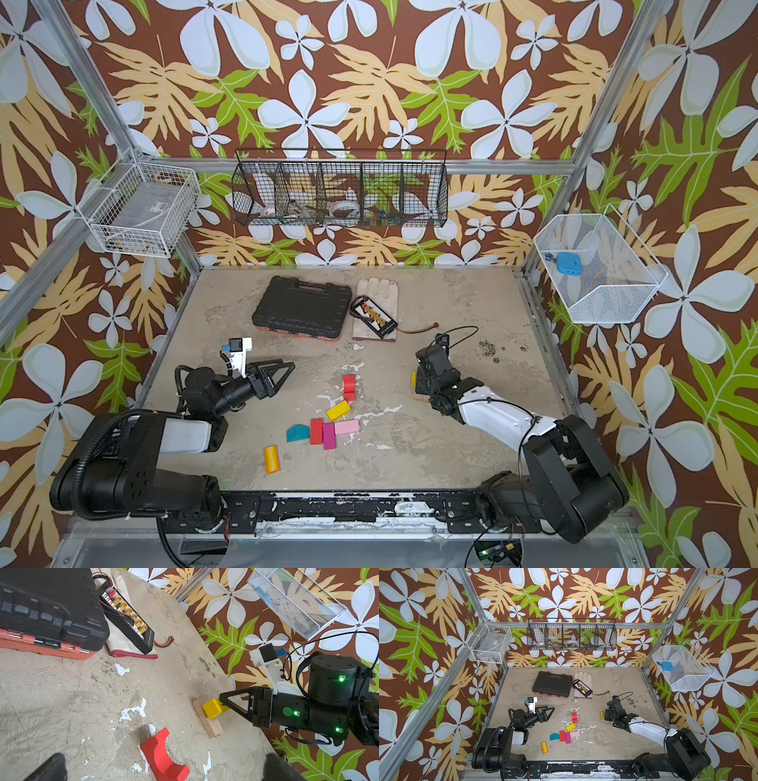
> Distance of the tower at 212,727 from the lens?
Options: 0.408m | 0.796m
0.408m
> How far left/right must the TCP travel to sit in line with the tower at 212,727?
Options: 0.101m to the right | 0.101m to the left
0.101m to the right
